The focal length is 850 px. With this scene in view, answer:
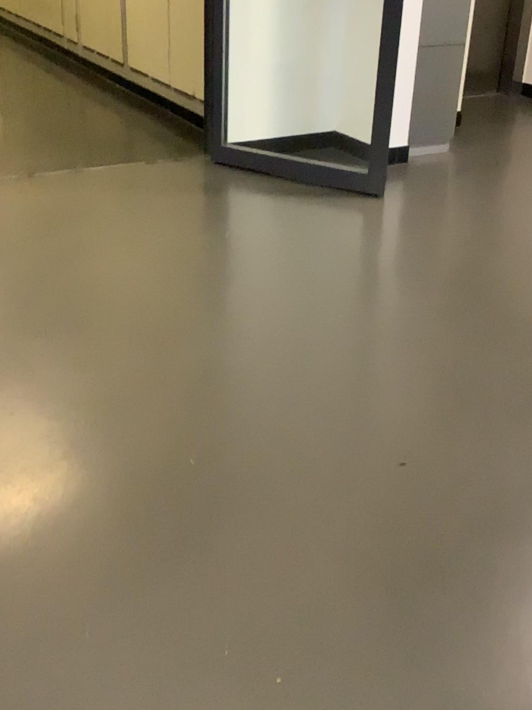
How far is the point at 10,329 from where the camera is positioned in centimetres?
261

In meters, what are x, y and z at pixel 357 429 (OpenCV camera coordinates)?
(0.23, 0.19, 2.19)

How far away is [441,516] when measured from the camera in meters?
1.89

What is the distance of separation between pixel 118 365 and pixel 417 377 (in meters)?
0.85

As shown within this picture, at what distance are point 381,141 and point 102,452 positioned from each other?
9.00ft

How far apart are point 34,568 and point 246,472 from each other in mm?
526

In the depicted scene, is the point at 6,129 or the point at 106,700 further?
the point at 6,129

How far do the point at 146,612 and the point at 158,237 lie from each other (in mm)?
1978

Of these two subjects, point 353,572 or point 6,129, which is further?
point 6,129

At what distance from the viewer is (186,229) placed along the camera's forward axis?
3439 millimetres

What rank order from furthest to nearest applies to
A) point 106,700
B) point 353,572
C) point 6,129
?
point 6,129 → point 353,572 → point 106,700

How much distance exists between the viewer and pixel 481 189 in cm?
406

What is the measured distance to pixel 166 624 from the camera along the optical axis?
1.60 meters

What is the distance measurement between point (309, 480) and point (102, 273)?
1353 mm

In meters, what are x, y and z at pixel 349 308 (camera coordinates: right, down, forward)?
(0.28, -0.15, 2.79)

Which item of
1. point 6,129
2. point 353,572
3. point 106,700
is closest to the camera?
point 106,700

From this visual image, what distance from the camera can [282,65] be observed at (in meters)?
4.36

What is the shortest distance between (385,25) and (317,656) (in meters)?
3.39

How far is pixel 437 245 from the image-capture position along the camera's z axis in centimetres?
334

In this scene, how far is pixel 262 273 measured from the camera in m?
3.05

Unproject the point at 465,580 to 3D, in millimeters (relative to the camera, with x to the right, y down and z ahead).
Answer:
(393, 442, 1714)

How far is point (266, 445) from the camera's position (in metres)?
2.11
